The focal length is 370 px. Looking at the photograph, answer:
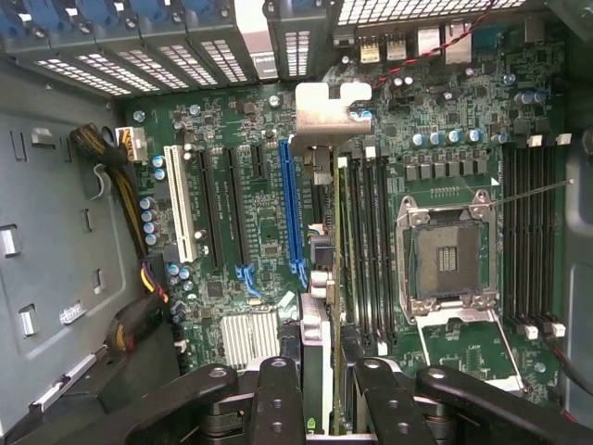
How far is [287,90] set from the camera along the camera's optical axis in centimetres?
26.5

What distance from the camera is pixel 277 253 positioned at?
0.927 ft

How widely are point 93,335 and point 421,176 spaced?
0.792ft

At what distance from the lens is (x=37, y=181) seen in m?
0.183

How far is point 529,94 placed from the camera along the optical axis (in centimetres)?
25.7

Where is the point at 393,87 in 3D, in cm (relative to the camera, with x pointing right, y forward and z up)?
(7.0, 25.9, 9.9)

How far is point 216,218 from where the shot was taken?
10.90 inches

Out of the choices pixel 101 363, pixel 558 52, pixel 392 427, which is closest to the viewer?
pixel 392 427

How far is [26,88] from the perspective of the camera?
18.0cm

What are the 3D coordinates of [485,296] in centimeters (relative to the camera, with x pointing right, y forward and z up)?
(14.9, 28.4, -5.4)

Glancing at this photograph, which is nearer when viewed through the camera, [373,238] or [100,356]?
[100,356]

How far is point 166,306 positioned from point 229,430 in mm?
192

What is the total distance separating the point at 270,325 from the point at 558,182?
0.245 m

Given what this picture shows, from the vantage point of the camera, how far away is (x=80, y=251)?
0.697 feet

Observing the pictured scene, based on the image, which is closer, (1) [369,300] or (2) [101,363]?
(2) [101,363]

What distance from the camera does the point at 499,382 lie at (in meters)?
0.248

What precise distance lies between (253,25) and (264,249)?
162 mm

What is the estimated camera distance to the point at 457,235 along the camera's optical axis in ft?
0.911

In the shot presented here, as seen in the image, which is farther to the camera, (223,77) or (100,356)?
(223,77)

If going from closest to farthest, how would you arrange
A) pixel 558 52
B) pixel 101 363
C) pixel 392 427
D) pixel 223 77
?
pixel 392 427 → pixel 101 363 → pixel 223 77 → pixel 558 52

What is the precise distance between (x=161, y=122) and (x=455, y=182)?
0.732 ft

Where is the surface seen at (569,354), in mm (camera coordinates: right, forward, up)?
(218, 287, -102)

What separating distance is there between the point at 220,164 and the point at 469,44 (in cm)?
18.6
